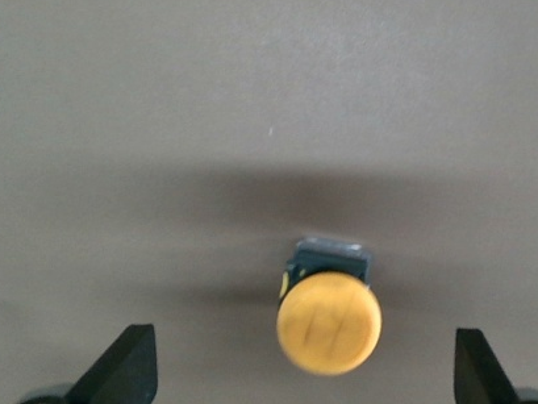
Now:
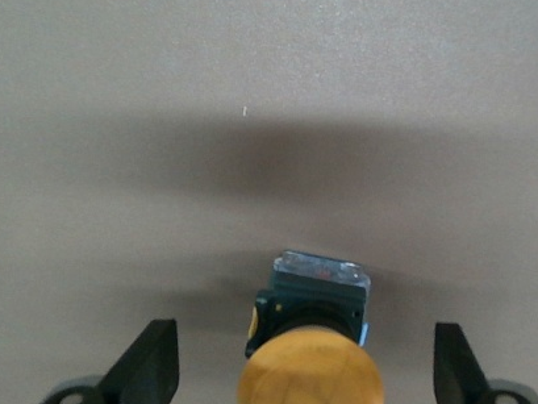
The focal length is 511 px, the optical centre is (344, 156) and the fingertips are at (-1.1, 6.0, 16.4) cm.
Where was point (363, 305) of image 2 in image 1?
[366, 270]
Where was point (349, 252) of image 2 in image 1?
[354, 236]
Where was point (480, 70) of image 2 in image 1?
[447, 95]
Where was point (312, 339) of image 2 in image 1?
[329, 279]
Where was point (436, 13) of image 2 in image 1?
[412, 53]
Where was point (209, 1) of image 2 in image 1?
[241, 51]
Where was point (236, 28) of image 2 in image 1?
[263, 70]
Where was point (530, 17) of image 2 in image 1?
[483, 54]
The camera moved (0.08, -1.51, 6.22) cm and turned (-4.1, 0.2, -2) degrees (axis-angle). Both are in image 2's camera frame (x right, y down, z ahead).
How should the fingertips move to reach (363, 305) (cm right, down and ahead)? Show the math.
Same point in image 1: (366, 270)
Lens distortion: small
Without the rotation = (366, 270) rotated by (4.1, -0.2, 2) degrees = (361, 233)
Parallax in y = 233 - 305 = -72 px
Pixels from centre = 233 - 156 = 77 px
Depth = (focal length × move down - pixels from centre × move ahead) / parallax = (511 × (-1.51) - 77 × 6.22) / (-72) = (-771.61 - 478.94) / (-72) = -1250.55 / (-72) = 17.4 cm
Right of the camera = (x - centre x) × depth / focal length = (363 - 344) × 17.4 / 511 = 0.6 cm
Down from the camera = (y - centre y) × depth / focal length = (305 - 156) × 17.4 / 511 = 5.1 cm
Offset = (right, down, depth) - fingertips = (0.6, 5.1, 17.4) - (-1.1, 6.0, 16.4) = (1.7, -0.9, 1.0) cm
Between the fingers? maybe
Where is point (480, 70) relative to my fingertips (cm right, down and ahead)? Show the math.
Same point in image 1: (447, 95)
Lens distortion: small
Without the rotation = (447, 95) rotated by (4.1, -0.2, 2) degrees = (449, 61)
Parallax in x = 449 - 480 = -31 px
Pixels from centre = 449 - 344 = 105 px
Depth = (focal length × move right - pixels from centre × move ahead) / parallax = (511 × 0.08 - 105 × 6.22) / (-31) = (40.88 - 653.1) / (-31) = -612.22 / (-31) = 19.7 cm
Right of the camera = (x - centre x) × depth / focal length = (480 - 344) × 19.7 / 511 = 5.2 cm
Down from the camera = (y - centre y) × depth / focal length = (70 - 156) × 19.7 / 511 = -3.3 cm
Offset = (right, down, depth) - fingertips = (5.2, -3.3, 19.7) - (-1.1, 6.0, 16.4) = (6.3, -9.3, 3.3) cm
Between the fingers? no
